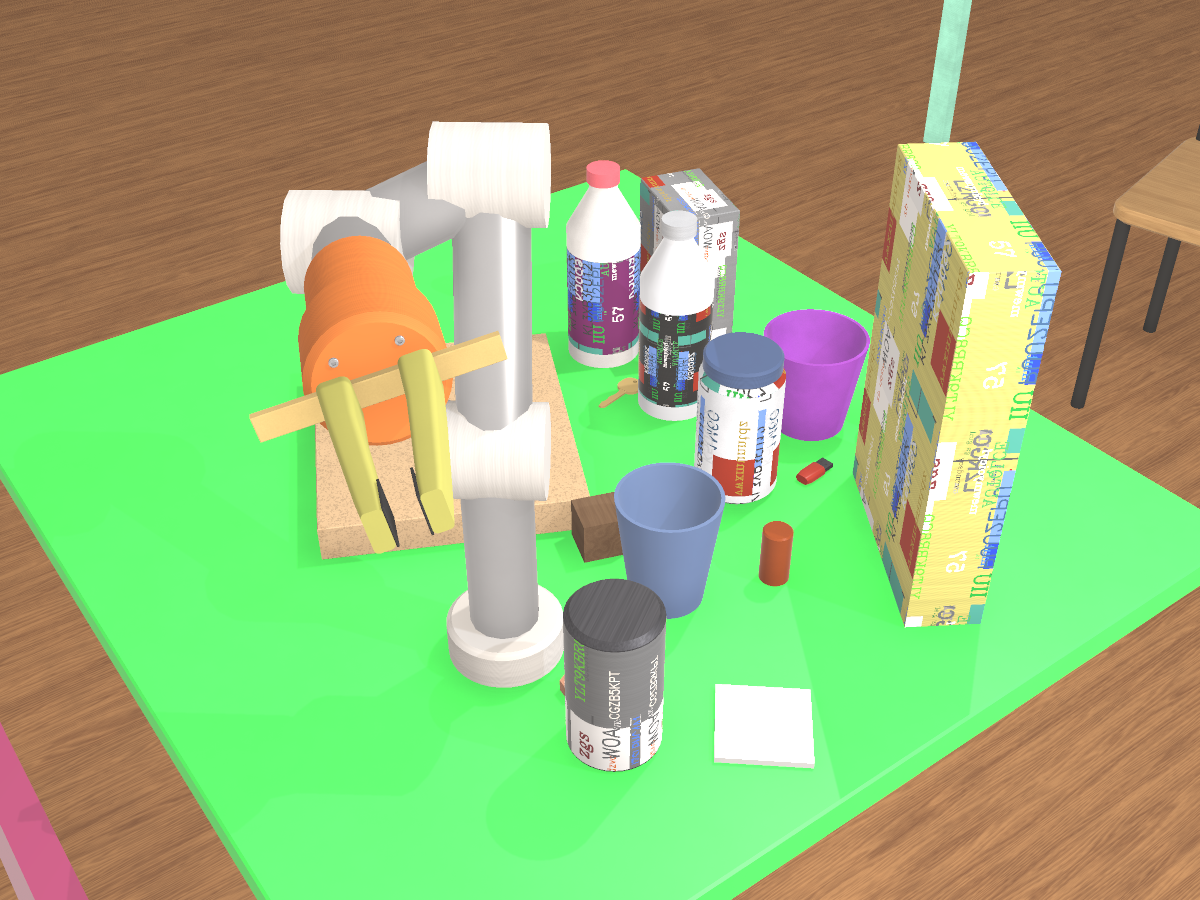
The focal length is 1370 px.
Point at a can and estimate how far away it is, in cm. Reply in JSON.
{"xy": [614, 673], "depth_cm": 85.9}
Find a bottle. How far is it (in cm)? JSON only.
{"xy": [674, 321], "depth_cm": 117.6}
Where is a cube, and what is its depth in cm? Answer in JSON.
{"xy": [596, 527], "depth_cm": 107.0}
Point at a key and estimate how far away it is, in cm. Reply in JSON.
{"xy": [623, 389], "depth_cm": 127.5}
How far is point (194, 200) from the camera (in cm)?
360.7
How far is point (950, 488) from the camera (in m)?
0.948
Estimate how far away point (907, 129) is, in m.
3.947
